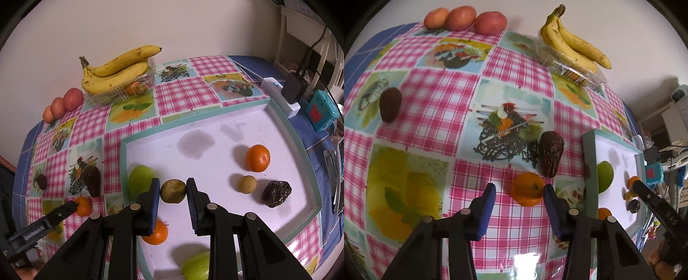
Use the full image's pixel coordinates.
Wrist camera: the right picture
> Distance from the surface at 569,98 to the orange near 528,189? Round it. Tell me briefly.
It's about 19 centimetres.
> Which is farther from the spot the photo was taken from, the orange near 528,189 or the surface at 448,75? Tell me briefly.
I'd go with the surface at 448,75.
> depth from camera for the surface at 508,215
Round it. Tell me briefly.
I'd estimate 13 centimetres.
